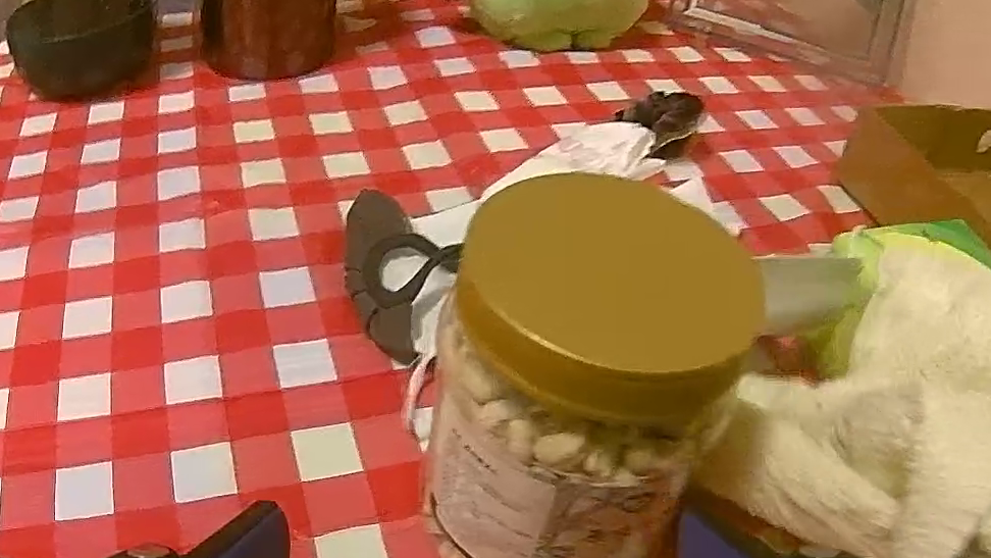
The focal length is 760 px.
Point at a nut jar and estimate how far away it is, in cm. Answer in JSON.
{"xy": [598, 325], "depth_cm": 20.2}
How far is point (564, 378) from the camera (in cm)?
19.8
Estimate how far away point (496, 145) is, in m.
0.507
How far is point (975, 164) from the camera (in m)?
0.553
